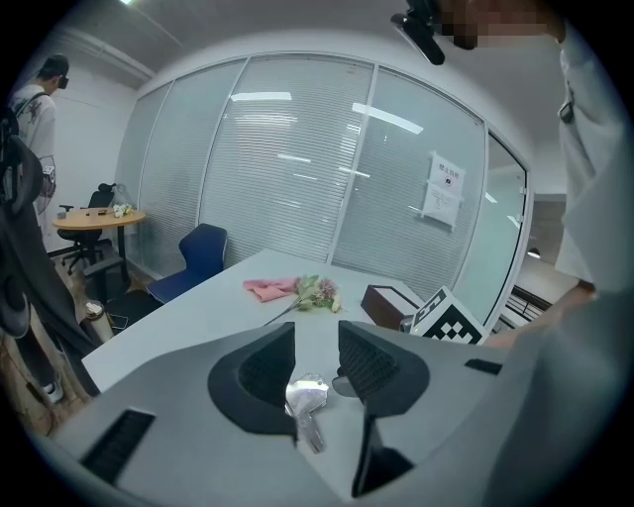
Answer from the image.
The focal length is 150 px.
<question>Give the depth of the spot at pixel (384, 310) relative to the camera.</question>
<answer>44.8 cm</answer>
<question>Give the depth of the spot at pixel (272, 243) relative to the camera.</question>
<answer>102.4 cm</answer>
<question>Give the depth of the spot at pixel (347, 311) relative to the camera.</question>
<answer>51.5 cm</answer>
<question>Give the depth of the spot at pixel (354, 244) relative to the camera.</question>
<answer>99.0 cm</answer>
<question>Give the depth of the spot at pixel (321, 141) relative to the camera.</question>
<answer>85.7 cm</answer>
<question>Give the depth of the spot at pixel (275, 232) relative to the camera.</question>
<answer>100.6 cm</answer>
